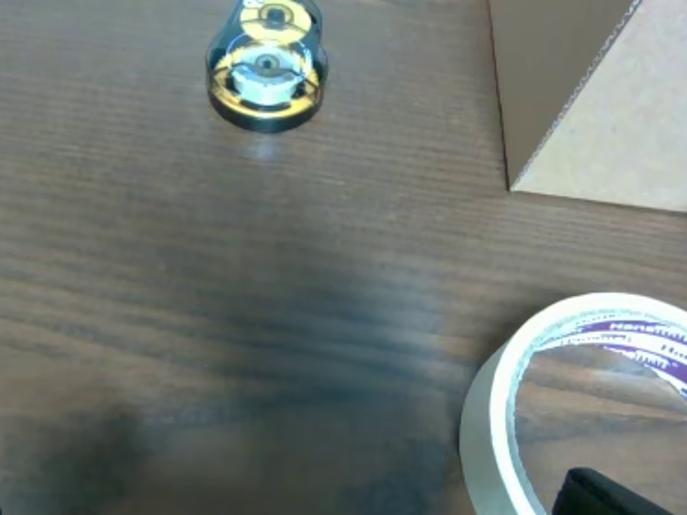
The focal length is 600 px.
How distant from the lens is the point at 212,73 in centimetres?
22.9

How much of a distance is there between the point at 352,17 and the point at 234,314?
152 millimetres

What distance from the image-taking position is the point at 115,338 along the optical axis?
18.0cm

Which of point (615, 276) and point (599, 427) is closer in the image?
point (599, 427)

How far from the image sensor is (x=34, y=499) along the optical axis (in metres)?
0.153

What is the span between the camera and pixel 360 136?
23.7 centimetres

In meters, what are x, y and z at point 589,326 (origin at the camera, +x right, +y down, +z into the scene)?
(0.075, 0.022, 0.194)

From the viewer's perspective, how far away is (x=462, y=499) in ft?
0.574

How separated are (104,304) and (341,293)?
77 mm

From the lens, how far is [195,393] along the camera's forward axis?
176 millimetres

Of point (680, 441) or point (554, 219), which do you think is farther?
point (554, 219)

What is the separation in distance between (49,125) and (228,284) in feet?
0.312

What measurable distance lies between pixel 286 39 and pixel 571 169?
0.114 metres

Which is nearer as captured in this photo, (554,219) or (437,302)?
(437,302)

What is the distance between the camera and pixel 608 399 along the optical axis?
19.9 centimetres

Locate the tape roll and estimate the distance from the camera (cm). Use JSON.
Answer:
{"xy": [637, 443], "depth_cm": 19.3}

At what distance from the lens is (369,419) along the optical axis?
18.2 cm

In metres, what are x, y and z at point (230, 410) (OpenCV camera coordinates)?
(-0.034, 0.046, 0.176)
